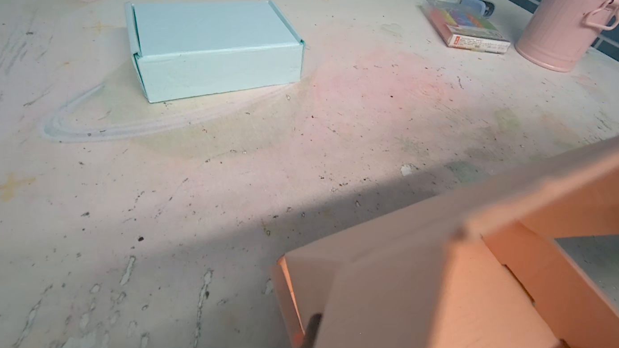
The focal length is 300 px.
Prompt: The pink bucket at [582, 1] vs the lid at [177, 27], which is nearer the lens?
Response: the lid

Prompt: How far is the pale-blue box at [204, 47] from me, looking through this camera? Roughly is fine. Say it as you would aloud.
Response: twenty-seven centimetres

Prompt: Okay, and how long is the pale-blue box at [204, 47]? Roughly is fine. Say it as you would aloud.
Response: fifteen centimetres

